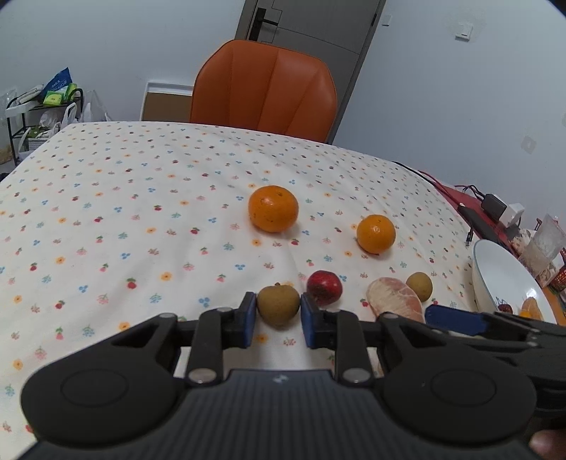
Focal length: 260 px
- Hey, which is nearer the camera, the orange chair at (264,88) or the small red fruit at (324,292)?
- The small red fruit
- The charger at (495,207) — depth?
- 488 millimetres
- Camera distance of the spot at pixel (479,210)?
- 528 millimetres
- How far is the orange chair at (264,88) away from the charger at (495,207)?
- 812 millimetres
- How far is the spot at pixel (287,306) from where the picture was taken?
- 147 millimetres
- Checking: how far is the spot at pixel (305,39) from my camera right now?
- 1370 millimetres
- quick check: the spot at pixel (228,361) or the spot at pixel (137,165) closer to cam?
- The spot at pixel (228,361)
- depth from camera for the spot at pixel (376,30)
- 1330 millimetres
